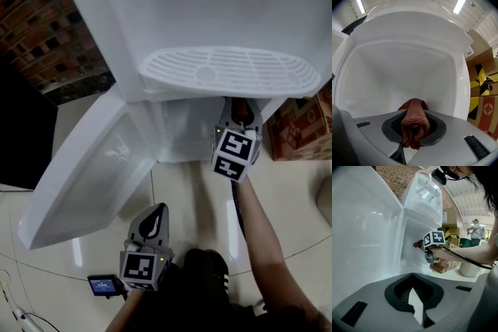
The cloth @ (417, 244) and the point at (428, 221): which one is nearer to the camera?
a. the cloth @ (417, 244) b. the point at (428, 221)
b. the point at (428, 221)
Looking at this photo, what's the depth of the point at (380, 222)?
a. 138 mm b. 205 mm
a. 138 mm
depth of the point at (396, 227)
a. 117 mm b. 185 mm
b. 185 mm
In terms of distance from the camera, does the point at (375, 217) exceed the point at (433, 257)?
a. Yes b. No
b. No
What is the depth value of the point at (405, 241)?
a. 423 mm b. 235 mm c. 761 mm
a. 423 mm
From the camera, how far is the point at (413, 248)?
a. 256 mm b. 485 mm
b. 485 mm
